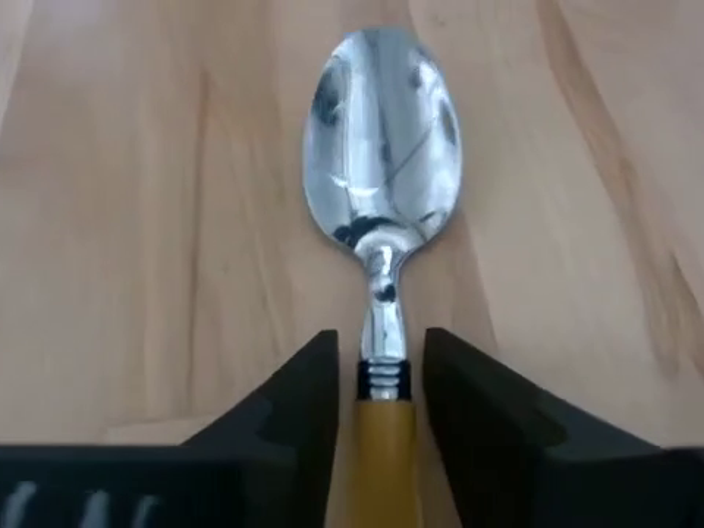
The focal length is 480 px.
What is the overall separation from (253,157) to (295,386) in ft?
0.249

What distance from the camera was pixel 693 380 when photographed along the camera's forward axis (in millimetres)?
99

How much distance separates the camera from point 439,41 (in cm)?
14.2

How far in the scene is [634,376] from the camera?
100mm

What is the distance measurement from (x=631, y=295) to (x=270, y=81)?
0.365ft

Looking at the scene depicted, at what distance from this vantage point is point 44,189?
13.1 centimetres

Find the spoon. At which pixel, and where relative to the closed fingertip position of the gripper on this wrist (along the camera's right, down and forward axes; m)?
(385, 147), offset (0.001, -0.046, 0.001)

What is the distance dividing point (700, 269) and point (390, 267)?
0.227 ft

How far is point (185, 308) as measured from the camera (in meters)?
0.113

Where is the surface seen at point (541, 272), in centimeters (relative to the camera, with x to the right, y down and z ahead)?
(4.3, 0.2, 11.0)

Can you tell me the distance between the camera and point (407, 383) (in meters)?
0.095

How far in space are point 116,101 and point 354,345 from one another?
0.349 ft

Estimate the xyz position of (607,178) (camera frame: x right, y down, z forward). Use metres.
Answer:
(0.063, -0.021, 0.119)

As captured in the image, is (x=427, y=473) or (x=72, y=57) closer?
(x=427, y=473)

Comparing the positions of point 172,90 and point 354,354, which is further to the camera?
point 172,90

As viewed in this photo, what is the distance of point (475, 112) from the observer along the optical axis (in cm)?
13.0

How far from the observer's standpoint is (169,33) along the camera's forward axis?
0.154 m

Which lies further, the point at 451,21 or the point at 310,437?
the point at 451,21
